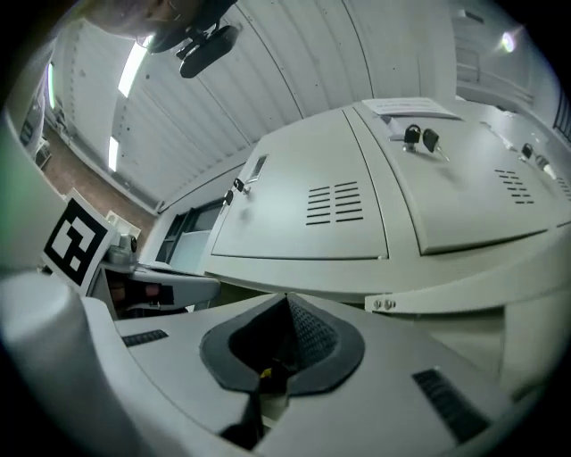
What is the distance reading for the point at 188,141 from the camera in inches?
58.24

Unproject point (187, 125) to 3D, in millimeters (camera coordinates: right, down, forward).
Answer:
(-1278, -1323, 1267)

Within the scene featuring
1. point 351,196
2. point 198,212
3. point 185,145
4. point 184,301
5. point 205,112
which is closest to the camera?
point 184,301

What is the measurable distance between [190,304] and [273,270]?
4.02 inches

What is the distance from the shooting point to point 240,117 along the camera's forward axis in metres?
1.210

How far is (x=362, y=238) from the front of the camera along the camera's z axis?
12.3 cm

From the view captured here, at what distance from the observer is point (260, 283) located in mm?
153

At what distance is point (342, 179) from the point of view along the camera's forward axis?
171 mm

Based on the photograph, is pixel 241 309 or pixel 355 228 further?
pixel 355 228

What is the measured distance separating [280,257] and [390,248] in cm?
11.6

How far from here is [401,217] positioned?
0.112 meters

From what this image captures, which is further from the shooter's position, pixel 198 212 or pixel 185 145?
pixel 198 212

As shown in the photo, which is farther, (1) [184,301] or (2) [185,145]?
(2) [185,145]

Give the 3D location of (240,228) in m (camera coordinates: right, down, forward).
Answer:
(-0.077, 0.001, 0.220)

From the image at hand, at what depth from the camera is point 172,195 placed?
273.2cm

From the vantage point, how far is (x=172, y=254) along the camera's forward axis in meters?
2.124

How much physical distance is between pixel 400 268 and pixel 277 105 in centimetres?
160.3

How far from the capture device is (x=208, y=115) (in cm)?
117.9

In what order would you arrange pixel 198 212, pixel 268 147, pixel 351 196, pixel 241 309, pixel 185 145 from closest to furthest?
1. pixel 241 309
2. pixel 351 196
3. pixel 268 147
4. pixel 185 145
5. pixel 198 212

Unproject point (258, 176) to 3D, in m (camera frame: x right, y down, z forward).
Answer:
(-0.062, -0.112, 0.282)

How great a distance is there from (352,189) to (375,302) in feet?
0.416

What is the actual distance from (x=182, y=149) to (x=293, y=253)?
8.153 ft

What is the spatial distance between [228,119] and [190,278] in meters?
1.783
